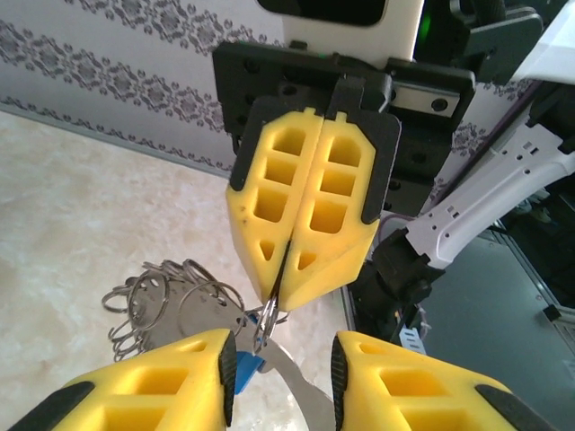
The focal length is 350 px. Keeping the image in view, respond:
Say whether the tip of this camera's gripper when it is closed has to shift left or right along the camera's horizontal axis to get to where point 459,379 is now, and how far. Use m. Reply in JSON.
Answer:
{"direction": "right", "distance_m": 0.033}

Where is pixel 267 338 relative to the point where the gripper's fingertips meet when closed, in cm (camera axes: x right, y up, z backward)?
(-0.5, -0.5, -2.2)

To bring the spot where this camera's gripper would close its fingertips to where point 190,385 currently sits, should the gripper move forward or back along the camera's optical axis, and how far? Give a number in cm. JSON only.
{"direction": "back", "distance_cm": 3.0}

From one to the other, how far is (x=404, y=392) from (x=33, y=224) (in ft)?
1.650

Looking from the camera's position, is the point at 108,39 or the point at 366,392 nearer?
the point at 366,392

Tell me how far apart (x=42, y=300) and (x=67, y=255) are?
0.066 metres

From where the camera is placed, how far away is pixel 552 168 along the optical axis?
0.381 metres

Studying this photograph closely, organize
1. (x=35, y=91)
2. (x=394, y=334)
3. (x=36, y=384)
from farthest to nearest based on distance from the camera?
(x=35, y=91) > (x=394, y=334) > (x=36, y=384)

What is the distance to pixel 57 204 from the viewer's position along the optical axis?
47.8 centimetres

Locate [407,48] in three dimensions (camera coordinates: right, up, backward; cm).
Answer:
(4.7, 6.3, -12.9)

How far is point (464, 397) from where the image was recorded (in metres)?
0.060

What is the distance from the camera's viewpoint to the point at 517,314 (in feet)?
2.330

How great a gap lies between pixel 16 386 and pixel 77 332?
0.067 meters

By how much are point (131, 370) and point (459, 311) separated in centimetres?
69.3

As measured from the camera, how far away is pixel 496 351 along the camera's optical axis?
60.5cm

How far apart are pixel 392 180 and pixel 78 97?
2.201ft

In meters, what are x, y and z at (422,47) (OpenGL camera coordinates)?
(0.085, 0.103, -0.210)

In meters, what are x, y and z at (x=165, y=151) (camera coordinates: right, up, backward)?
(-0.237, 0.138, -0.722)

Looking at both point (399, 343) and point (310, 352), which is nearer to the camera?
point (310, 352)

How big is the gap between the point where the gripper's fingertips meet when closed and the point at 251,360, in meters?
0.035

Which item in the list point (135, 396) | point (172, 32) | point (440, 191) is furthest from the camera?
point (440, 191)

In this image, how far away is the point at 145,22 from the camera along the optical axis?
1.846 feet

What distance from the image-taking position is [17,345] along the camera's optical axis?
34.4 cm

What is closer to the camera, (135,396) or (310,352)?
(135,396)

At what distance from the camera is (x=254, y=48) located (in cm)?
13.7

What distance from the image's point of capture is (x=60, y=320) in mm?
375

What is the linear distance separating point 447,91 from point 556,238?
3.716 meters
